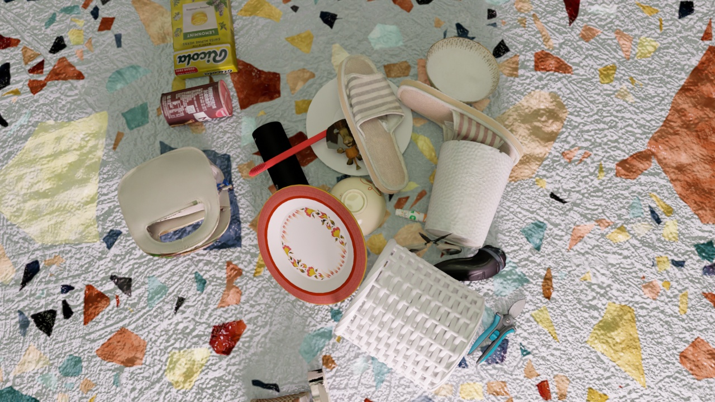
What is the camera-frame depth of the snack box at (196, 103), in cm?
100.1
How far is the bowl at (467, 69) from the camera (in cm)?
97.7
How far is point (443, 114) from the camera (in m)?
0.925
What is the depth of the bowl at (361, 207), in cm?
95.8
